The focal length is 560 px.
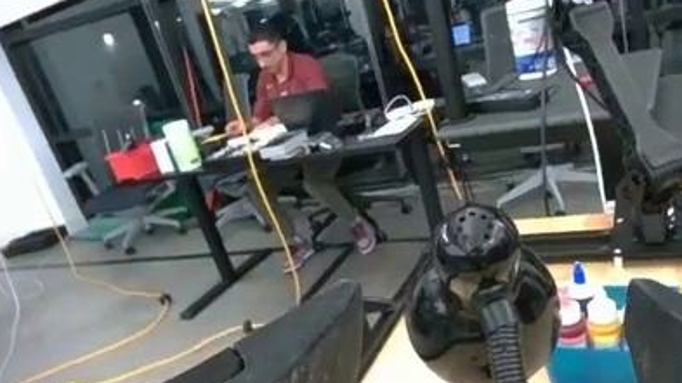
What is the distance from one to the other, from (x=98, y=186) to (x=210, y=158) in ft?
8.64

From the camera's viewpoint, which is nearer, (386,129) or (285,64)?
(386,129)

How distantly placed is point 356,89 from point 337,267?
954 millimetres

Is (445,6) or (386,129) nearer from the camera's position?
(445,6)

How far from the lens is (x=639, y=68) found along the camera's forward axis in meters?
1.32

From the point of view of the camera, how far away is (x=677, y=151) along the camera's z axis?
71.2cm

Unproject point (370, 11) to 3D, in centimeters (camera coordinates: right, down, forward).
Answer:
(19.8, -112.7, 357.4)

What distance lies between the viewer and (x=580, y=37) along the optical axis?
0.78m

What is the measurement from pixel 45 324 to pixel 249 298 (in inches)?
50.95

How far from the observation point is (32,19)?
4.73m

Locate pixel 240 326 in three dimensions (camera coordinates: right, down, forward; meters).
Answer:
(-0.472, 0.656, 2.797)

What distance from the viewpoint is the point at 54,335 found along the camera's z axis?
332.1 cm

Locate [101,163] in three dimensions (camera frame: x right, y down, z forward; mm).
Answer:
(-1888, -215, 4865)

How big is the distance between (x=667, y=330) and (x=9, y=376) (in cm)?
346.3

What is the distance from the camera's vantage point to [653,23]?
3256mm

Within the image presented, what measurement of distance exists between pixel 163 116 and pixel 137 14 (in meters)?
0.74

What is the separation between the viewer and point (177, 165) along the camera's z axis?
2703 millimetres

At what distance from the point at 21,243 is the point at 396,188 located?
3205 millimetres

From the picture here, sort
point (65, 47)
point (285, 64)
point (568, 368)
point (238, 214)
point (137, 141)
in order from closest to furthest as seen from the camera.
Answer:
point (568, 368), point (137, 141), point (285, 64), point (238, 214), point (65, 47)

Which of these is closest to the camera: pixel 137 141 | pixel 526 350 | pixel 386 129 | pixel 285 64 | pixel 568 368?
pixel 526 350

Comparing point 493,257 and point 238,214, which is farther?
point 238,214

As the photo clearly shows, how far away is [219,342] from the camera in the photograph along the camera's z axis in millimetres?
2709

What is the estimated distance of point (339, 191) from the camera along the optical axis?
10.237 ft
